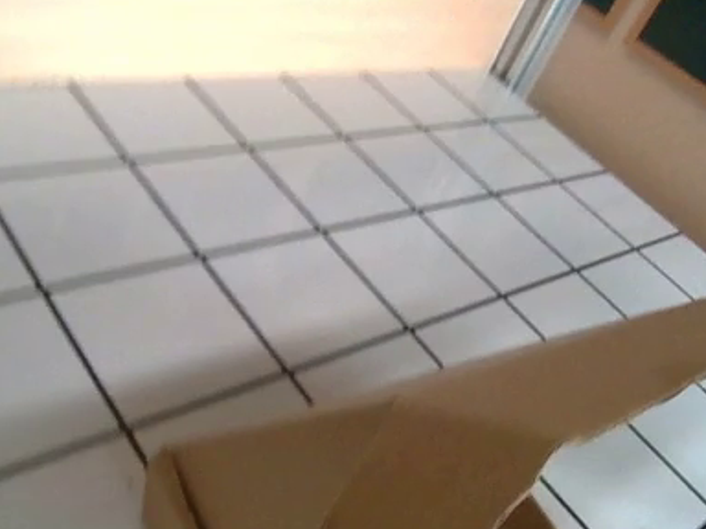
Relative to the spot at pixel (359, 258), how far back does the spot at pixel (633, 83) sit in centimetres? 27.7
i need the depth for the spot at pixel (208, 219)
Report lengths in centimetres. 48.6
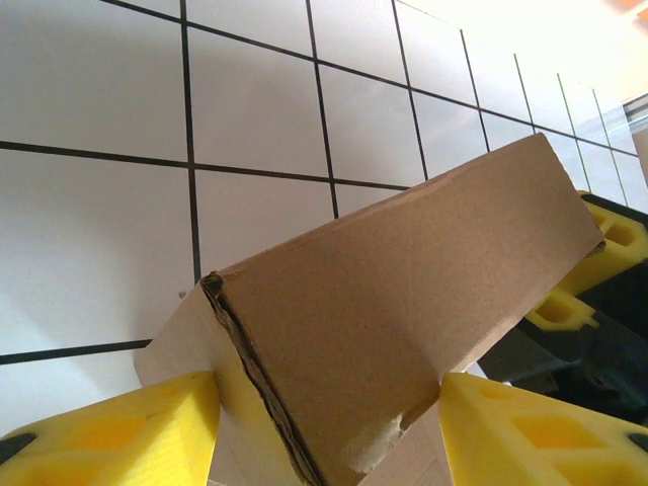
i need the depth for the spot at pixel (393, 415)
Report lengths in centimetres. 8.0
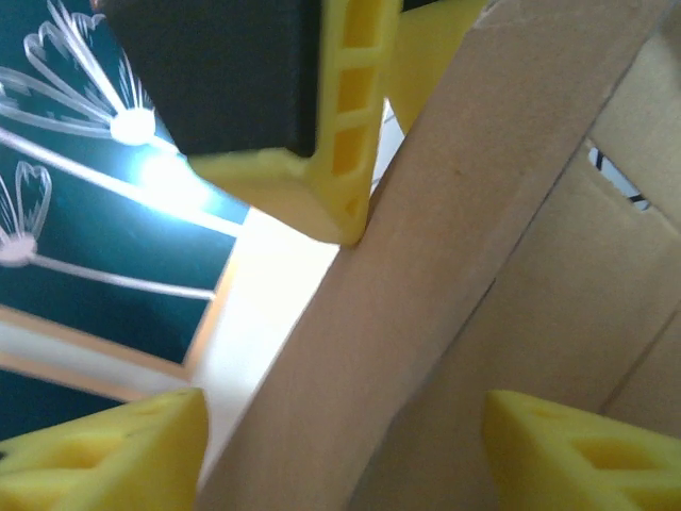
i need the depth for the spot at pixel (304, 440)
Report lengths in centimetres. 9.1
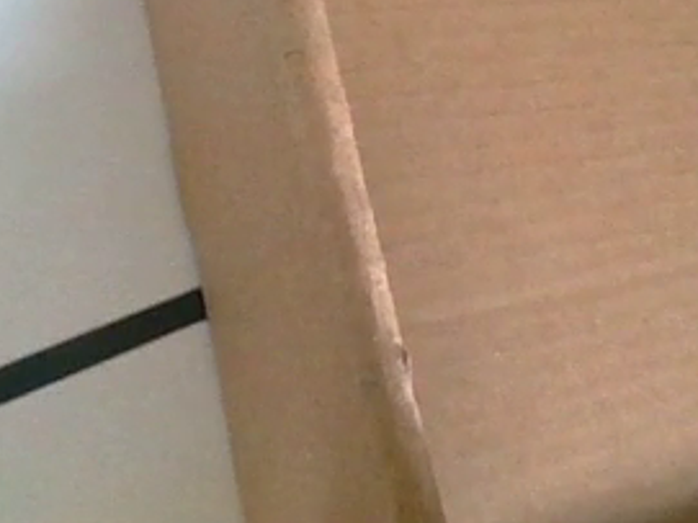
i need the depth for the spot at pixel (245, 101)
Report lengths in centimetres. 9.1
